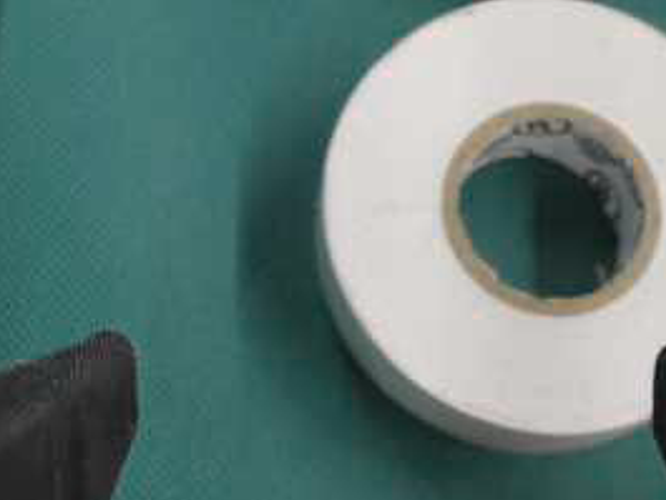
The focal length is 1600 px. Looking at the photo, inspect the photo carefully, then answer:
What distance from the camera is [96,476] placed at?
154mm

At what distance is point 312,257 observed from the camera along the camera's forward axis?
0.904ft

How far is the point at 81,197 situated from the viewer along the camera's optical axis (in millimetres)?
273

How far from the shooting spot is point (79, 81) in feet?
0.917

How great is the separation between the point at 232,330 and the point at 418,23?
6.7 centimetres

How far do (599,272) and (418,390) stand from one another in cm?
4.6

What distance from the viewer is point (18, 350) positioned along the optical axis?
264 mm

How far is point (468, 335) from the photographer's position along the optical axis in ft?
0.842

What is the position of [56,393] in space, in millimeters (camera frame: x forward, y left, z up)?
(141, 24, -13)

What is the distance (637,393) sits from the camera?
0.256m

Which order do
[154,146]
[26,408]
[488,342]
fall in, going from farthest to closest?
[154,146] > [488,342] > [26,408]

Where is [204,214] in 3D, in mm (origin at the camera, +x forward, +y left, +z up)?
(276, 22, 6)

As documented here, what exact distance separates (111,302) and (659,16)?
114 millimetres

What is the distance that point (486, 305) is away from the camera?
0.258 meters

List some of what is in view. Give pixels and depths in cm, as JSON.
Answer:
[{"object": "white roll", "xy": [551, 217], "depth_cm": 28.3}]

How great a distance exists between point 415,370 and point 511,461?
0.028 meters

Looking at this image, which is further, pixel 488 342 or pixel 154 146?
pixel 154 146
